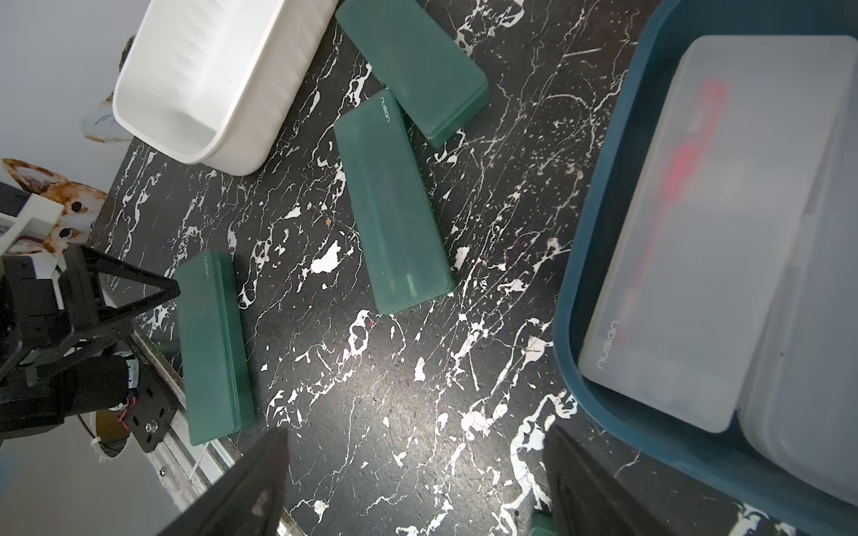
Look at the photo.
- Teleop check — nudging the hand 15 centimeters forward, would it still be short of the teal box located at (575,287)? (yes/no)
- No.
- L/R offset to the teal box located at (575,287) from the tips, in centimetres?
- 8.8 centimeters to the right.
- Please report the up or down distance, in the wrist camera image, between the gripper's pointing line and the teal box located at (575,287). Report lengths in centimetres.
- 0.5 centimeters up.
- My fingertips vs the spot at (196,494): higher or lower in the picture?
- Higher.
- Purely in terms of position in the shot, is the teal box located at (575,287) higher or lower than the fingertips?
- Higher.
